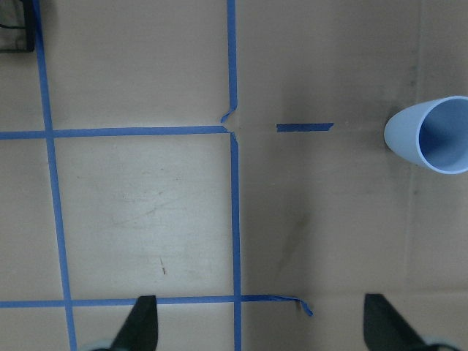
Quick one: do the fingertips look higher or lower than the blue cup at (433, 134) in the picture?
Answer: lower
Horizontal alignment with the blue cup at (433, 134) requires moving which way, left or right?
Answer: right
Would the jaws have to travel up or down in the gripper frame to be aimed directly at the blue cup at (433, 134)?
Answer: up
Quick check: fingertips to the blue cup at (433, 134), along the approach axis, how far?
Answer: 0.275 m
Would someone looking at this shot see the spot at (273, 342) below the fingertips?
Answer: yes
